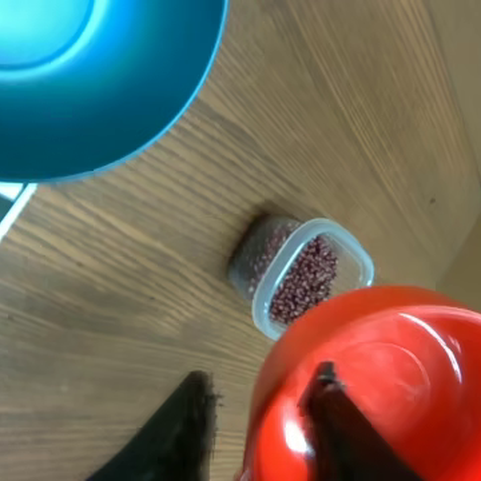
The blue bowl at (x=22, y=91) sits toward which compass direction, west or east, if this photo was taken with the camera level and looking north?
west
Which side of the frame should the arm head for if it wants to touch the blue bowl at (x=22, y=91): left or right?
left
